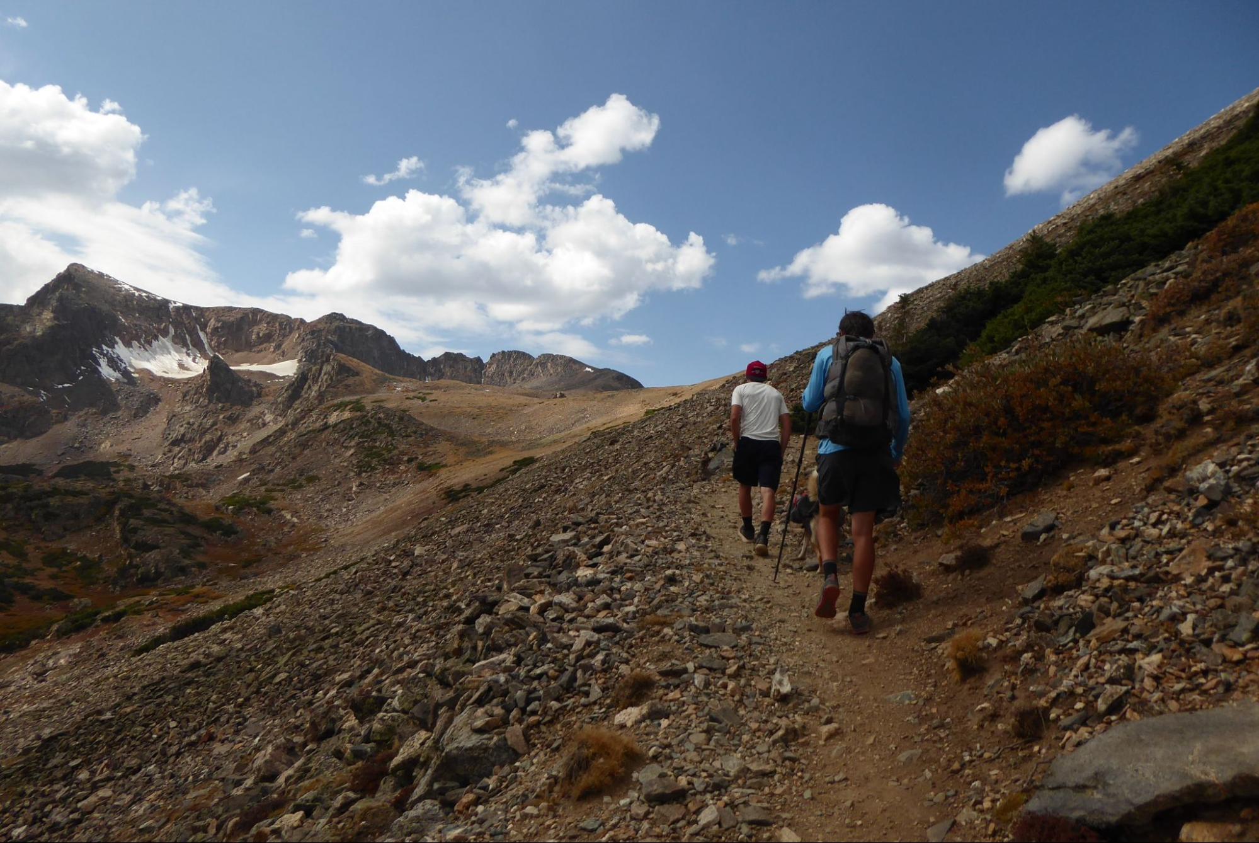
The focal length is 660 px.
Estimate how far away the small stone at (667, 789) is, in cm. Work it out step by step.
Opposite edges: (642, 794), (686, 787)
Real size ≈ 36.9 cm
Size in pixels = sqrt((686 - 642)^2 + (794 - 787)^2) = 45 px
Distance = focal length * real size / size in pixels = 660 * 36.9 / 45 = 541.2 cm
